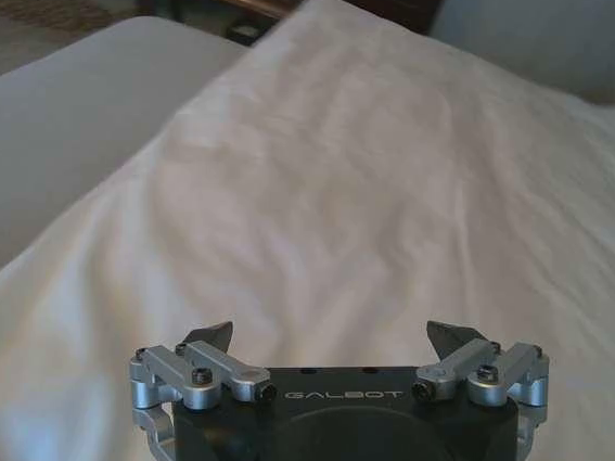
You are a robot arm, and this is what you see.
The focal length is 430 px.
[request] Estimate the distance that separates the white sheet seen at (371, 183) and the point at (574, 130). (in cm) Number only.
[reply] 71.3
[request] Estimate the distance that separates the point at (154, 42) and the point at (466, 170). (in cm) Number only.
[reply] 93.0
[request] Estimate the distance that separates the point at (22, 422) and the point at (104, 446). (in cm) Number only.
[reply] 5.0
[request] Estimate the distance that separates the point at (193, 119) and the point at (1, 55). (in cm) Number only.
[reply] 165.5
